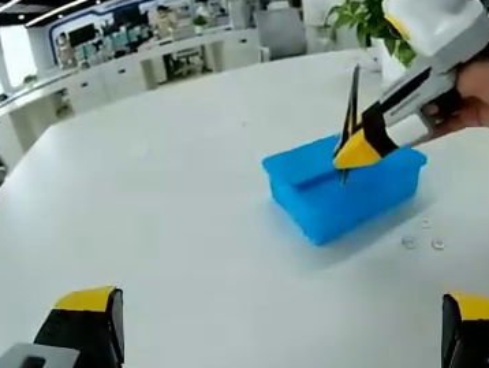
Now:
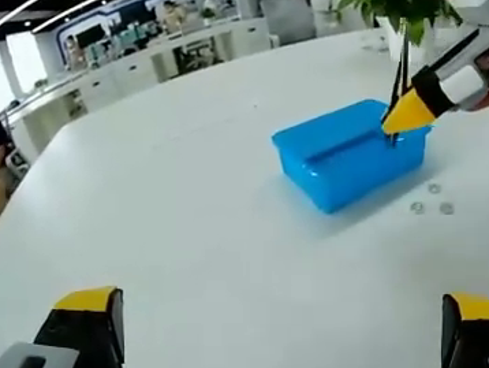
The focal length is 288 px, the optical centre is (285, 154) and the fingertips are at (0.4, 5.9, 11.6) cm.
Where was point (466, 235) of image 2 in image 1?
[458, 271]
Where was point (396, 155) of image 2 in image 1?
[389, 188]
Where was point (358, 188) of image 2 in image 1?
[348, 220]
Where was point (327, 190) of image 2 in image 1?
[316, 221]
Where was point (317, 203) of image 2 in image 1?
[307, 233]
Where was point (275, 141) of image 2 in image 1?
[265, 166]
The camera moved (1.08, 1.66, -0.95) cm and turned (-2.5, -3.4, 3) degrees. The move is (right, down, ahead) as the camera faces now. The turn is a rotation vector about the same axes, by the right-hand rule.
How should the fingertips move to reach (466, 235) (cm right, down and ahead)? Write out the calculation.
Match in image 1: (458, 271)
Lens distortion: too large to triangulate
Depth ≈ 23.7 cm
Right of the camera ≈ 18.0 cm
Down from the camera ≈ 8.1 cm
Offset = (right, down, depth) - fingertips = (18.0, 8.1, 23.7) - (0.4, 5.9, 11.6) = (17.6, 2.2, 12.1) cm
Between the fingers? no
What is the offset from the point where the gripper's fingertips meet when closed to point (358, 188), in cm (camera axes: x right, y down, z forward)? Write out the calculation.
Match in image 1: (348, 220)
Lens distortion: too large to triangulate
Depth ≈ 30.3 cm
Right of the camera ≈ 7.9 cm
Down from the camera ≈ 3.7 cm
Offset = (right, down, depth) - fingertips = (7.9, 3.7, 30.3) - (0.4, 5.9, 11.6) = (7.5, -2.2, 18.7) cm
Between the fingers? no
